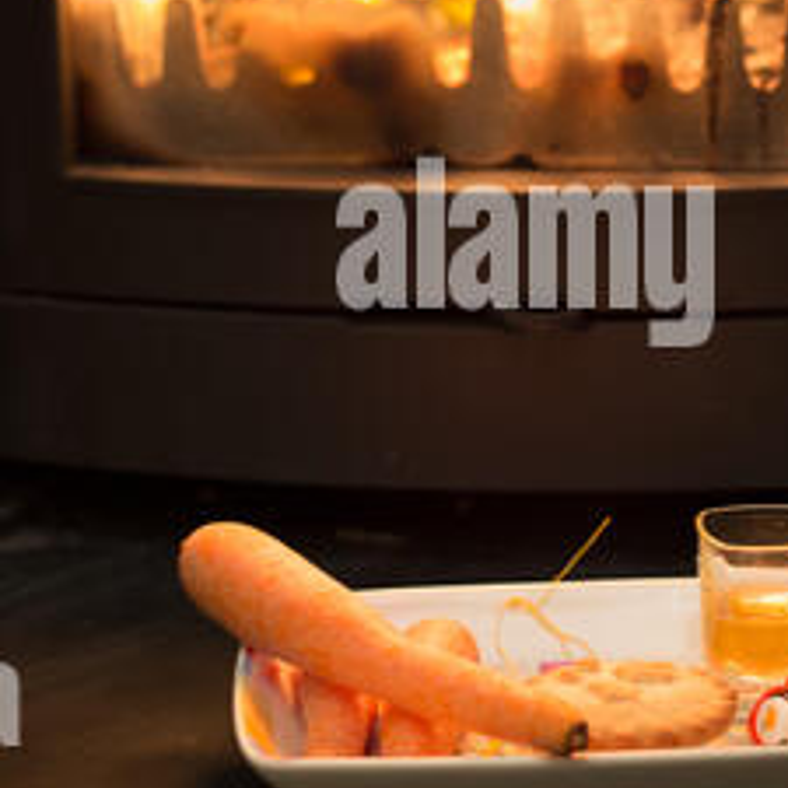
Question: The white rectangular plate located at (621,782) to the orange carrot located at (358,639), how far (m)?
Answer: That's roughly 0.106 m.

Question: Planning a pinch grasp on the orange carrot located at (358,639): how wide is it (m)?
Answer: Approximately 0.028 m.

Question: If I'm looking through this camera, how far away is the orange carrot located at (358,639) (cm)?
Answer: 117.7 cm.

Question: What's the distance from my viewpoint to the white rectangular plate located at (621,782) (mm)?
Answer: The white rectangular plate located at (621,782) sits about 1131 mm away.

